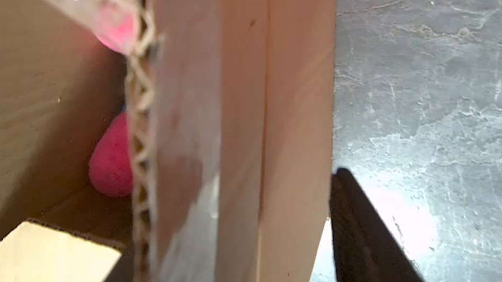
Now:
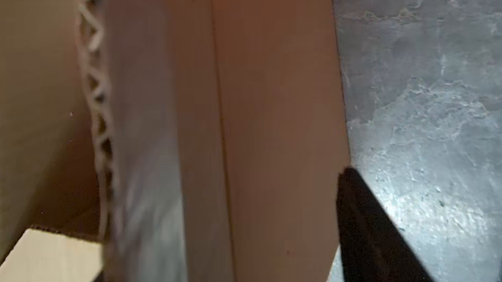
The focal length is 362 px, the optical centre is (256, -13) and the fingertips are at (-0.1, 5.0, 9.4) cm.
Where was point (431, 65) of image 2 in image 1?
[485, 89]
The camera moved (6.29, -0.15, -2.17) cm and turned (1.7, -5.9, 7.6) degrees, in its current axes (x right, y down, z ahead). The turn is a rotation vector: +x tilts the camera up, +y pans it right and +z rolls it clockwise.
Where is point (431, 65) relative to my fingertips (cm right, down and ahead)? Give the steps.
Same point in image 1: (485, 89)
Lens distortion: small
With the camera's turn undone = (485, 89) rotated by (-1.7, 5.9, -7.6) degrees = (557, 73)
Shift in x = 557 - 431 = 126 px
Pixels from centre = 557 - 256 = 301 px
Depth = (focal length × move right - pixels from centre × move ahead) / shift = (362 × 6.29 - 301 × (-2.17)) / 126 = (2276.98 - (-653.17)) / 126 = 2930.15 / 126 = 23.3 cm
Right of the camera ≈ 11.4 cm
Down from the camera ≈ 4.7 cm
From the fingertips = (right, down, depth) - fingertips = (11.4, 4.7, 23.3) - (-0.1, 5.0, 9.4) = (11.5, -0.3, 13.9) cm
Is that point where the fingertips would close? no
